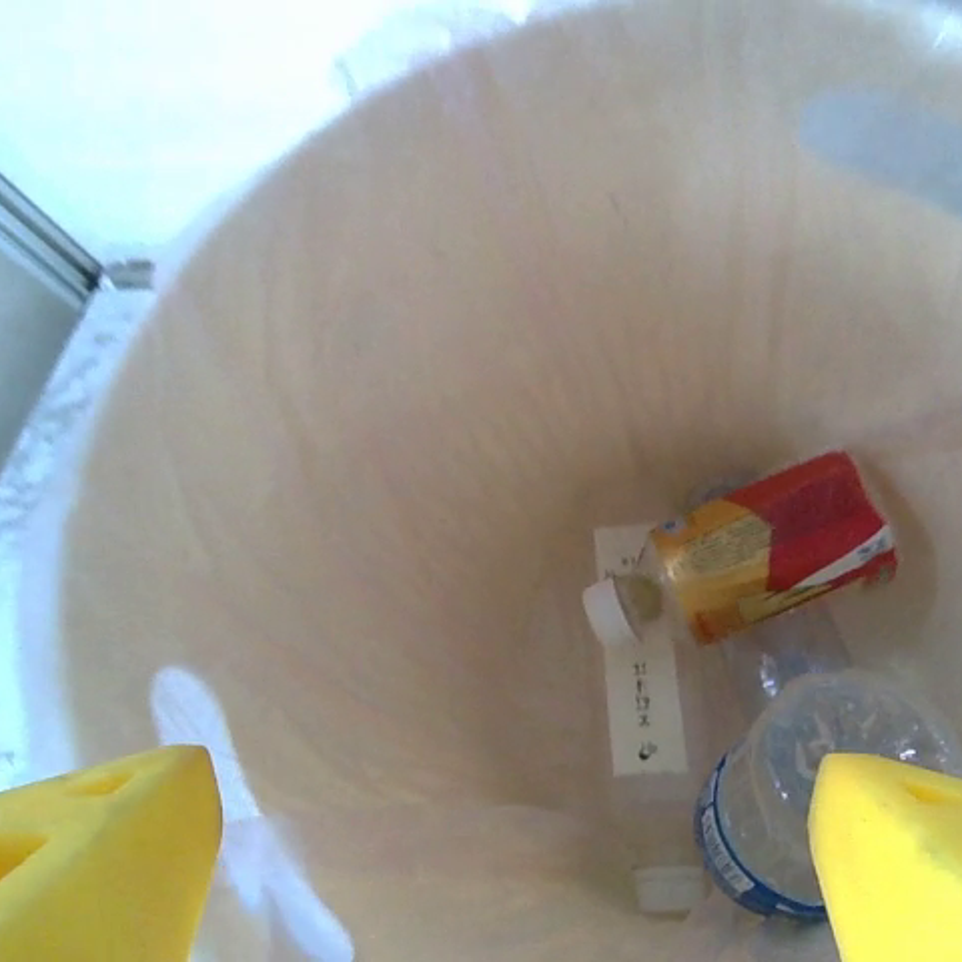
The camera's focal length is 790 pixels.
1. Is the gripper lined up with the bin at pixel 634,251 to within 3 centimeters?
no
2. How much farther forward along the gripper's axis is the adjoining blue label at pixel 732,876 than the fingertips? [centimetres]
13.2 centimeters
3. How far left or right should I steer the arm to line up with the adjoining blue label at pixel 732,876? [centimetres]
right 7.9 centimeters
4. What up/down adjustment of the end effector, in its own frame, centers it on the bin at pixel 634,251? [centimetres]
up 3.0 centimeters
